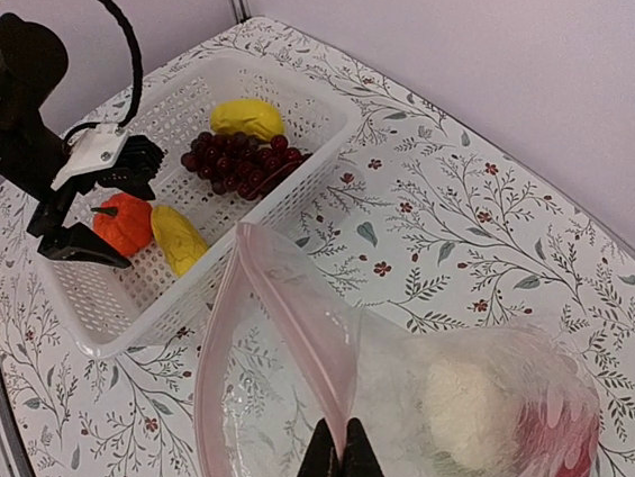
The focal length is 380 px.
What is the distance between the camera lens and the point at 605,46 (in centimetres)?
26.3

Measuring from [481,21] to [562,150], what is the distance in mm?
180

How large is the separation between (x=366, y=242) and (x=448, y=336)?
0.439 ft

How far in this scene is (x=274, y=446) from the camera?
31.8 cm

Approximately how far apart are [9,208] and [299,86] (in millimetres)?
567

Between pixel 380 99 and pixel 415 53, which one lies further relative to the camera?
pixel 380 99

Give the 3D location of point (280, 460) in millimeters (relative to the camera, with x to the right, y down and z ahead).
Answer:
(-36, 202, 309)

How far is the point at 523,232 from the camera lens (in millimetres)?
384

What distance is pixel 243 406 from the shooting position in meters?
0.340

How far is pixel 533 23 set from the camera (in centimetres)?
31.5

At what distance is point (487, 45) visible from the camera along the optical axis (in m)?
0.384

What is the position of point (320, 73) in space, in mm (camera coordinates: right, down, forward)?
(4, -263, 575)

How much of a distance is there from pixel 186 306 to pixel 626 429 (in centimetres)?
44.1

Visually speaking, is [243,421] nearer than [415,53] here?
Yes

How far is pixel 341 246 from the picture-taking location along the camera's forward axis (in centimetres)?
40.7

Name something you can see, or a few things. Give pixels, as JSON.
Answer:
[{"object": "clear zip-top bag", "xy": [278, 339]}]

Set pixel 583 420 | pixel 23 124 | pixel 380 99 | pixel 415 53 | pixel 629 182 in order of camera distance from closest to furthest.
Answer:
pixel 23 124 → pixel 583 420 → pixel 629 182 → pixel 415 53 → pixel 380 99

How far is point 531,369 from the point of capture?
287 millimetres
